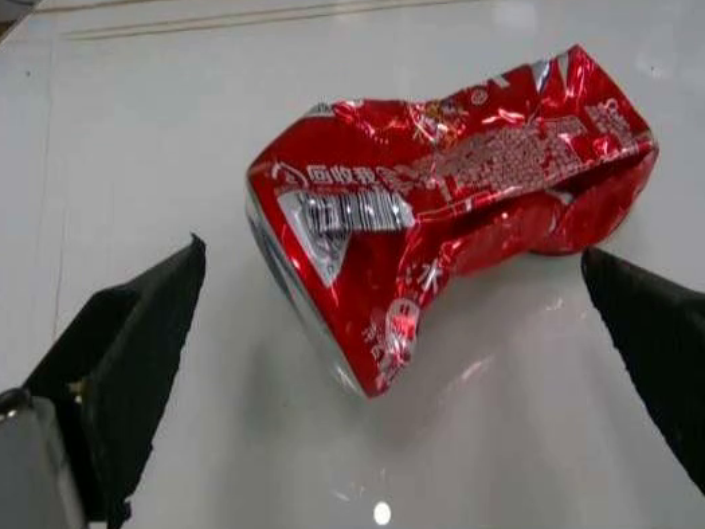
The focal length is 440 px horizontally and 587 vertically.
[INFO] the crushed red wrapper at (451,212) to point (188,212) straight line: 4.3 inches
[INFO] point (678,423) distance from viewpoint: 3.5 inches
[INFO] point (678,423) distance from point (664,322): 0.6 inches
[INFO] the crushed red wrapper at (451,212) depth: 4.5 inches
